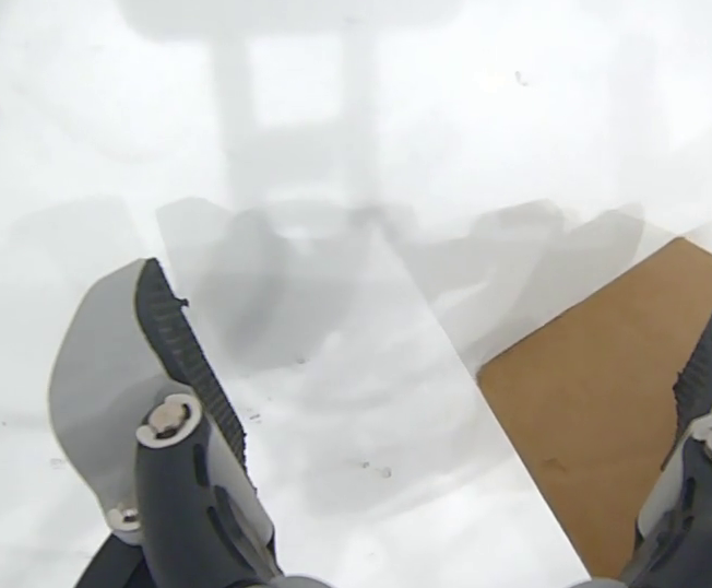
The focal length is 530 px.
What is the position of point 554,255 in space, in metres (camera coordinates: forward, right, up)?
(0.147, 0.058, 0.011)

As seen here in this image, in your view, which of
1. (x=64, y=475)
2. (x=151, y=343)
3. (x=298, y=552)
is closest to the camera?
(x=151, y=343)

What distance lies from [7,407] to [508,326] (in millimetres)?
137

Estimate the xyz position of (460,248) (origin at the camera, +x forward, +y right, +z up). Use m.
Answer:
(0.141, 0.028, 0.012)

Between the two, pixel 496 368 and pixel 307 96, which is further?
pixel 496 368

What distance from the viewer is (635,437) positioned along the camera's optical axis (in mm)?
119

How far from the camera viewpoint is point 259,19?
0.108 metres

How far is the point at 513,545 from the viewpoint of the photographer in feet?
0.710

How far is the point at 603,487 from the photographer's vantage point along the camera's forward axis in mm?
115

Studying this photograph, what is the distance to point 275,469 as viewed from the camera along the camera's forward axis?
0.171 meters

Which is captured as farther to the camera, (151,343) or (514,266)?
(514,266)

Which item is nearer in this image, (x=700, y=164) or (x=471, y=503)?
(x=700, y=164)

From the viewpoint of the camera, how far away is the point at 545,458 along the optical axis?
12.8 centimetres

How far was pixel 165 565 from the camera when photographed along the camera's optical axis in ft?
0.230

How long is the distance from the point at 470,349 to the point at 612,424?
48 mm

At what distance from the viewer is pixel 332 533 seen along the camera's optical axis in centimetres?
19.1

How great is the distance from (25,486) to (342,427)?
0.089 meters

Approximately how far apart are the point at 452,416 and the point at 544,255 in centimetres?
6.2

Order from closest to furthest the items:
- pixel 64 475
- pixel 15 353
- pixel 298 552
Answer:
pixel 15 353 → pixel 64 475 → pixel 298 552

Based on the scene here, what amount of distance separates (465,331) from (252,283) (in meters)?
0.063

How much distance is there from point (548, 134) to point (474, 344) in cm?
6.6

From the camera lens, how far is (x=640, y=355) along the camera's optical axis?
0.133 metres

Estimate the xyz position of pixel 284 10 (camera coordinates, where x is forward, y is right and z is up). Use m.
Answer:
(0.108, -0.015, 0.058)
